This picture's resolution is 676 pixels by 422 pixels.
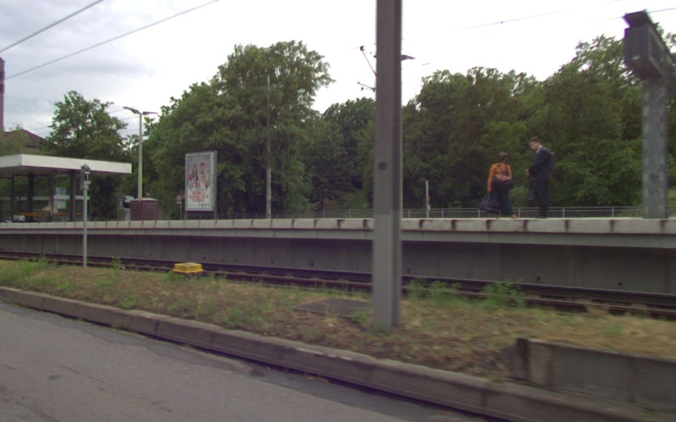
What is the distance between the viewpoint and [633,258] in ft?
29.0

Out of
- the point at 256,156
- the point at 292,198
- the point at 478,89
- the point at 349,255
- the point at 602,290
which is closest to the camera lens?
the point at 602,290

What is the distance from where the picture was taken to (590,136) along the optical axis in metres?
54.7

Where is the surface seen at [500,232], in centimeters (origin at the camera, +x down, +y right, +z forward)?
(35, 263, 933)

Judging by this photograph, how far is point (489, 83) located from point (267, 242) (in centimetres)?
4501

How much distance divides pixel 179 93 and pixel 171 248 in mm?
38689

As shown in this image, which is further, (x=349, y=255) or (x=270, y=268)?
(x=270, y=268)

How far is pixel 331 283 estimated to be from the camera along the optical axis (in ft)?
28.0

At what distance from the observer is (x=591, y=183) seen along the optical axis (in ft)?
152

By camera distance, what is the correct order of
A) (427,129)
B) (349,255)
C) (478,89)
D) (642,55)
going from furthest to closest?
1. (427,129)
2. (478,89)
3. (349,255)
4. (642,55)

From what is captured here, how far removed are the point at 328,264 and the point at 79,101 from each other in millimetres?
60868

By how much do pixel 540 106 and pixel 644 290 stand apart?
73829 millimetres

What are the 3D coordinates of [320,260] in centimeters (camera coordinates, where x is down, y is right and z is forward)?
(105, -41, 1215)

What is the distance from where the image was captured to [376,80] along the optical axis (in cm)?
556

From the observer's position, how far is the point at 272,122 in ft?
131

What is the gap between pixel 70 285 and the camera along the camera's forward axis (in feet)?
27.4

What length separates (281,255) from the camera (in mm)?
12775

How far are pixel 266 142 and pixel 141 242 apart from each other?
25101 millimetres

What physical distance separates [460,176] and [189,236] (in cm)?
4293

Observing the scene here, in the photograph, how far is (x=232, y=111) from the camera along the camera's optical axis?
3809 centimetres

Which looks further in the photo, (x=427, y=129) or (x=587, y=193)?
(x=427, y=129)

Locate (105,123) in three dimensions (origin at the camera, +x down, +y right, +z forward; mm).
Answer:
(-10098, -27673, 62657)
